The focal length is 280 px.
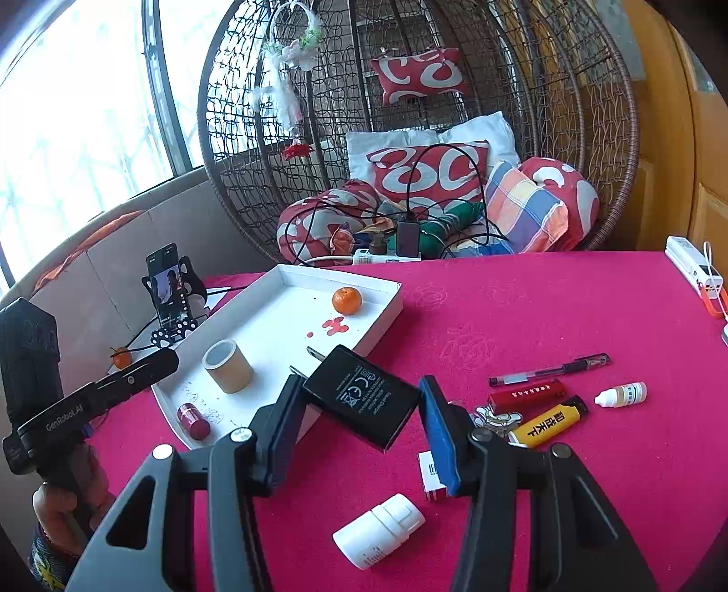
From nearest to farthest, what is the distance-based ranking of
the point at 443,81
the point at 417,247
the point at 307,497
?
the point at 307,497, the point at 417,247, the point at 443,81

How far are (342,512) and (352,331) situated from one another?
22.3 cm

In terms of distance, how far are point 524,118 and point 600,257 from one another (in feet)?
1.917

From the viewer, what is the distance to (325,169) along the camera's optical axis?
0.837 meters

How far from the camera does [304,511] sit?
18.7cm

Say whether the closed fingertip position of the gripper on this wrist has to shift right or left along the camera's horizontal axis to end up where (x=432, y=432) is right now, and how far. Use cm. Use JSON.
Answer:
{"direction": "right", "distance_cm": 2.5}

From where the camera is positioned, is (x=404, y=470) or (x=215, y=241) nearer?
(x=404, y=470)

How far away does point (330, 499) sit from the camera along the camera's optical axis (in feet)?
0.637

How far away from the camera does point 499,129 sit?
67.3 centimetres

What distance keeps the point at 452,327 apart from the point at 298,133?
63.8 cm

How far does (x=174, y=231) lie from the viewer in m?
0.590

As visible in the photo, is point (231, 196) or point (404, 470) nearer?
point (404, 470)

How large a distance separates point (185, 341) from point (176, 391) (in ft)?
0.259

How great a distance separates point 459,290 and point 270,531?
366 mm

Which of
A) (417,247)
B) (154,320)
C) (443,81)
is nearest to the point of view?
(417,247)

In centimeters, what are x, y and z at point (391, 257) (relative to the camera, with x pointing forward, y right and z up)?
(49.8, 5.5, 8.9)

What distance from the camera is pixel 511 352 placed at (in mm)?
269

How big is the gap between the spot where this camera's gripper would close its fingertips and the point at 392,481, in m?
0.129

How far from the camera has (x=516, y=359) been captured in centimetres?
25.9

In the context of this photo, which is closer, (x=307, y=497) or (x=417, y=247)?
(x=307, y=497)

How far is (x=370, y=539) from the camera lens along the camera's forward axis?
13.6 centimetres

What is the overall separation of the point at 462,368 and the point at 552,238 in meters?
0.293

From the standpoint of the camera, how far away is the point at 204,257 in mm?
692

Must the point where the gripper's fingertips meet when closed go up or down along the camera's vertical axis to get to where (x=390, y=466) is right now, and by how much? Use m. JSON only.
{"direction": "down", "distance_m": 0.098}

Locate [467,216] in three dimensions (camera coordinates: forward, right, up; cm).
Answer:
(63.1, 26.3, 22.5)

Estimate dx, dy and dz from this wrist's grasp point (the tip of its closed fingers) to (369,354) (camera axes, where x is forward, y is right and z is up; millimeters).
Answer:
(195, 8, -18)

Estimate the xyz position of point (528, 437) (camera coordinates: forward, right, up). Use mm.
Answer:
(180, 135, -105)
